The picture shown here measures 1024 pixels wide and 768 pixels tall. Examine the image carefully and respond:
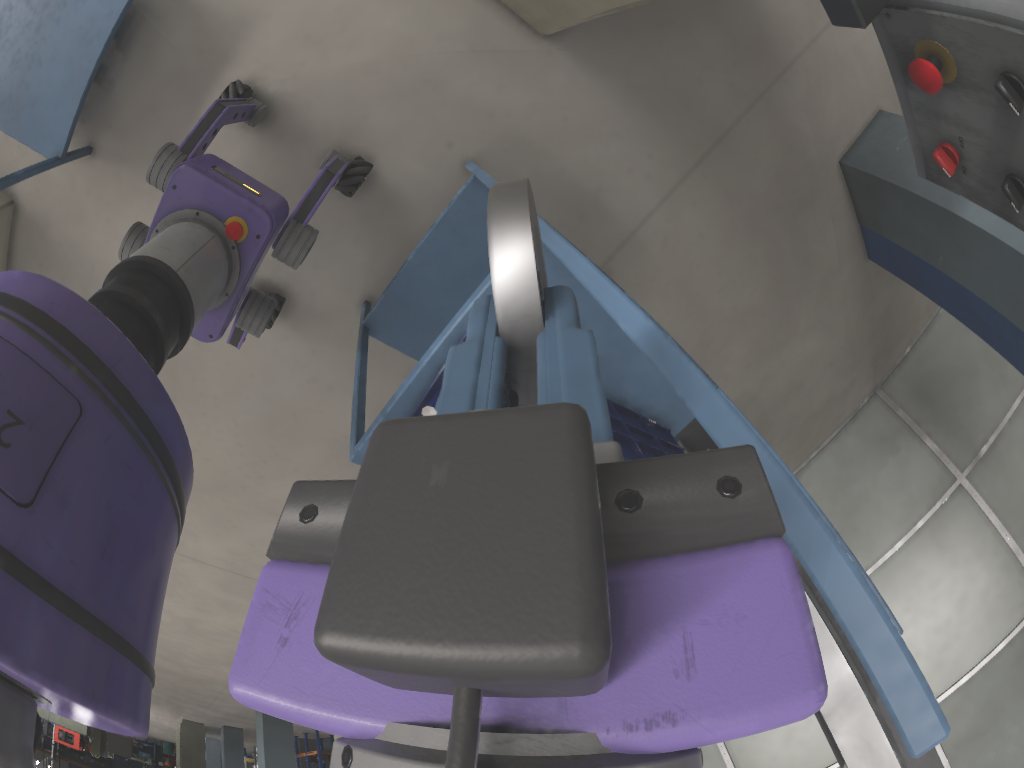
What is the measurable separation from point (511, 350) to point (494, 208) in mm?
48

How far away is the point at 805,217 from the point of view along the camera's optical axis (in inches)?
51.65

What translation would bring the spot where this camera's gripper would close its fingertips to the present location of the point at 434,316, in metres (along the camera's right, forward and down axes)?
(-0.203, 0.906, -0.149)

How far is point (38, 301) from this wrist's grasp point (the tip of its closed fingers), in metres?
0.357

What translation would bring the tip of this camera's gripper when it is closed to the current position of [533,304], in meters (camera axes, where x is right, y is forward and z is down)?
(0.001, -0.029, -0.001)

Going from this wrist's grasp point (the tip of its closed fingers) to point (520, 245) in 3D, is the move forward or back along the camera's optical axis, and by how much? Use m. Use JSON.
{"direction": "back", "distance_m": 0.031}

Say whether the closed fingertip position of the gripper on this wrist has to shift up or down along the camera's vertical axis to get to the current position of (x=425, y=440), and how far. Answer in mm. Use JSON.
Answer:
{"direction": "down", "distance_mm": 30}

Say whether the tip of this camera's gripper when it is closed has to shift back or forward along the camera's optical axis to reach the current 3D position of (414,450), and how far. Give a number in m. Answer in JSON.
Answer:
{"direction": "back", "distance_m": 0.102}

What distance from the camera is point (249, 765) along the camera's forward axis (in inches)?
323.18

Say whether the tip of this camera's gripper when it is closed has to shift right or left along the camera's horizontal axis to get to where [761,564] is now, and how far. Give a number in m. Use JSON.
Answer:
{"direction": "right", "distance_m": 0.031}

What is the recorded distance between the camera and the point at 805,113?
3.406 ft

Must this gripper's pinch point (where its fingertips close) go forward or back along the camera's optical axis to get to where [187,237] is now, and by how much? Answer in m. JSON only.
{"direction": "forward", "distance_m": 0.335}

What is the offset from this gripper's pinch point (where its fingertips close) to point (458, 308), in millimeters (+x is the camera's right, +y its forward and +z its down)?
(-142, 909, -169)

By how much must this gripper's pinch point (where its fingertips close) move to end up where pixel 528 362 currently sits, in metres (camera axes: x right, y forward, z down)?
(-0.001, -0.020, 0.016)

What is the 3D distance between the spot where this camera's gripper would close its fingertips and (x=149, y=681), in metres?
0.364

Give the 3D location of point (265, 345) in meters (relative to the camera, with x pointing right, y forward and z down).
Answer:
(-0.740, 1.129, -0.116)

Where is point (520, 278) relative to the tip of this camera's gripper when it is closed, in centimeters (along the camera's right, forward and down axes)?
(-0.3, -3.1, -0.9)

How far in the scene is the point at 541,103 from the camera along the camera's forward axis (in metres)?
0.921

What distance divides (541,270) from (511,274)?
0.074 meters
